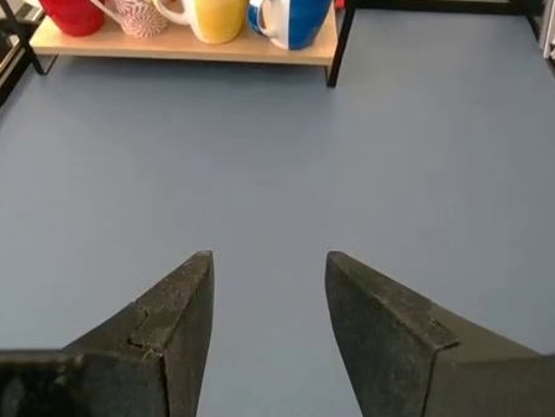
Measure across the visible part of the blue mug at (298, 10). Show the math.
Real span ≈ 9.4 cm
Opposite edges: (247, 10), (328, 10)
Span in the image = 328 - 247 = 81 px
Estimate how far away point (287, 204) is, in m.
0.415
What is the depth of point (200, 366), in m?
0.088
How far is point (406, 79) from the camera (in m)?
0.527
